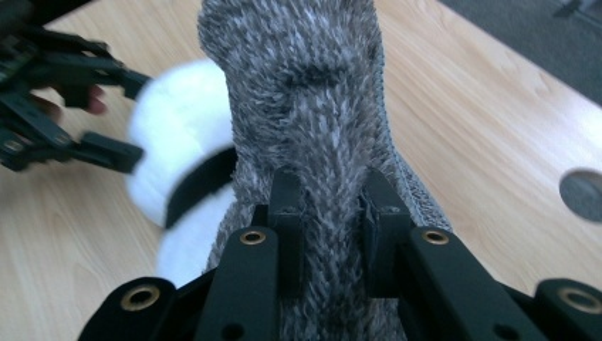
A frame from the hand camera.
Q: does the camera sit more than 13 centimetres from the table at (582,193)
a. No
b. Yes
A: b
